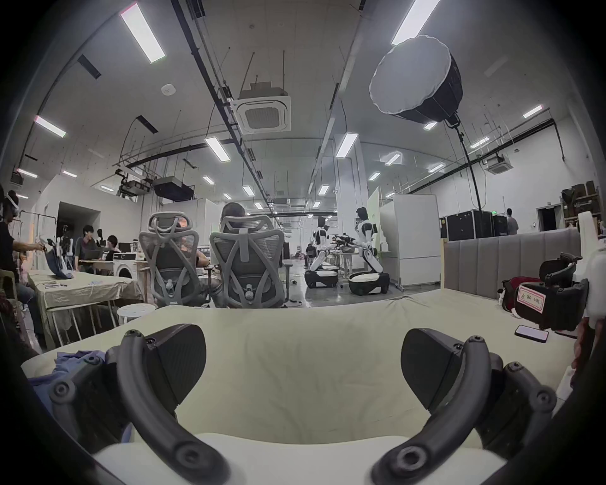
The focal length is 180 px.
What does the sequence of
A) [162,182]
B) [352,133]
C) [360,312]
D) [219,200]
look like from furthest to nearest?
[219,200]
[162,182]
[352,133]
[360,312]

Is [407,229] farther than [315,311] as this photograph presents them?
Yes

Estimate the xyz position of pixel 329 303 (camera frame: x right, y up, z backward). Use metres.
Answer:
(0.385, -0.897, -2.560)

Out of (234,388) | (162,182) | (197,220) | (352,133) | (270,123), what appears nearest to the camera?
(234,388)

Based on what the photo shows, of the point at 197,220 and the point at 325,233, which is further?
the point at 197,220

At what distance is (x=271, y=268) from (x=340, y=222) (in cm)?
517.9

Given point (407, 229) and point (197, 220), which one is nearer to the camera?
point (407, 229)

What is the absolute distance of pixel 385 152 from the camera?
256.92 inches

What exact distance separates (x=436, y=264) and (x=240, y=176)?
7.688m

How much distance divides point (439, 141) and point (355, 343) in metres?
8.547

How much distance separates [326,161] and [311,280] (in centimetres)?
516.7

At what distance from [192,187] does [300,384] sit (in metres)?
8.069

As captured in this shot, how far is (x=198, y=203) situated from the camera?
621.5cm

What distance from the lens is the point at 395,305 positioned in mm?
908

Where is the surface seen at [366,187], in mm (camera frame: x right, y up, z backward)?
(2245, 1987, -5983)

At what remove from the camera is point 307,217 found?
8.233 meters

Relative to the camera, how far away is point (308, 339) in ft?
2.007

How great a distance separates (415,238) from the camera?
2903 mm

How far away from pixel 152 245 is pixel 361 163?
6.628 meters

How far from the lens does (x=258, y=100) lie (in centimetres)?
226.6

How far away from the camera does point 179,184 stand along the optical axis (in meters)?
5.245

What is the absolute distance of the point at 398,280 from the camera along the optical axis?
2.968 meters

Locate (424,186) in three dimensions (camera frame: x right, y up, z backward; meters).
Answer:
(5.697, 2.658, -6.949)
